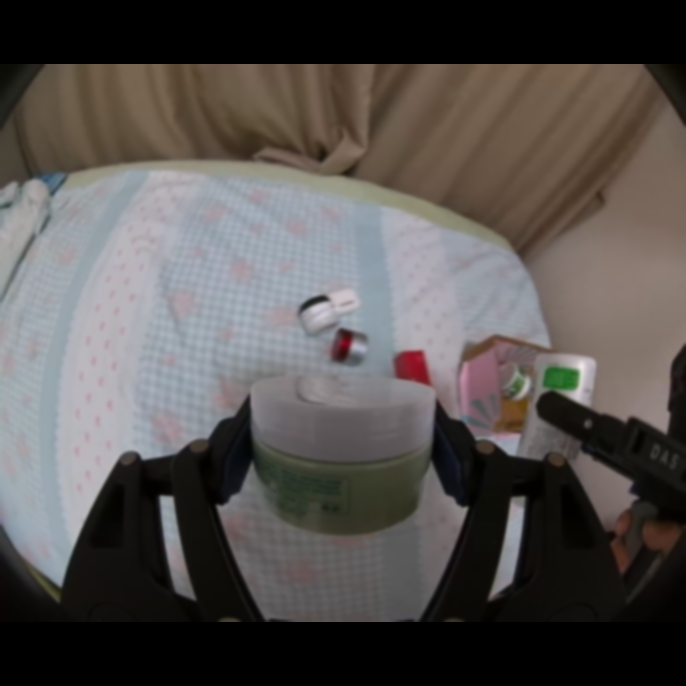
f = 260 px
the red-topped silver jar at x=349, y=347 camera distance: 38.3 cm
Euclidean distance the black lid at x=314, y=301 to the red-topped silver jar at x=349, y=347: 8.3 cm
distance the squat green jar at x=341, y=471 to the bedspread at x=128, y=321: 41.5 cm
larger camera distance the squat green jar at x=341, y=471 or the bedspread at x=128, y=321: the bedspread
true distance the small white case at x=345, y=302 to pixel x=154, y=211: 43.8 cm
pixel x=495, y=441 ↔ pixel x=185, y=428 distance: 54.5 cm
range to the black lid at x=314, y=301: 38.3 cm
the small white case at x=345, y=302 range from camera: 43.8 cm
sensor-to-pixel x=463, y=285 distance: 57.6 cm
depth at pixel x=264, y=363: 36.6 cm
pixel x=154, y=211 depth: 39.6 cm
